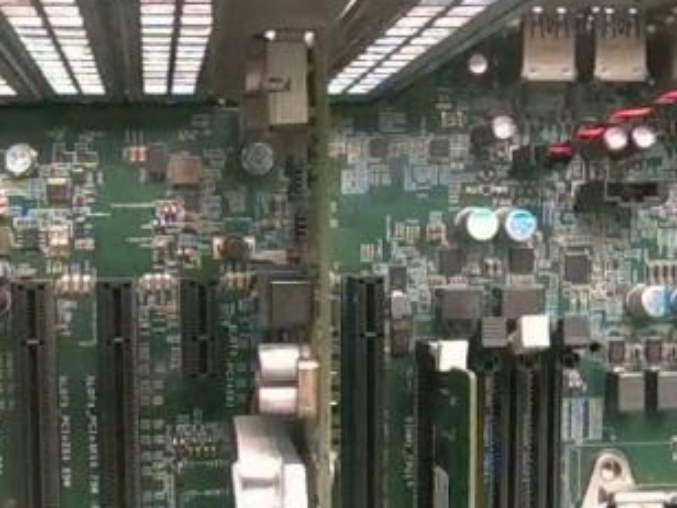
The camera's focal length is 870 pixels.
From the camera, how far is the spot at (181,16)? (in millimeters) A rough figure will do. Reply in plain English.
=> It's 133 millimeters away.
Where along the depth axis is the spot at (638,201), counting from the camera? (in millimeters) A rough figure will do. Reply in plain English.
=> Roughly 228 millimeters from the viewpoint.
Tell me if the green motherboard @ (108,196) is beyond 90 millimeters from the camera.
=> Yes
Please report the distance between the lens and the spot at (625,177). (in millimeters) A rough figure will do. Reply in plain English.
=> That's 237 millimeters.
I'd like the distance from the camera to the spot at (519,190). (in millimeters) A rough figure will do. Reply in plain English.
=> The spot at (519,190) sits about 232 millimeters away.
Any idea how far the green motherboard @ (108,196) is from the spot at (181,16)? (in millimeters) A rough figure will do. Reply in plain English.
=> Around 86 millimeters.
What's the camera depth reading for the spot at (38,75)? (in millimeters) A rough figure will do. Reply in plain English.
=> Depth: 174 millimeters.
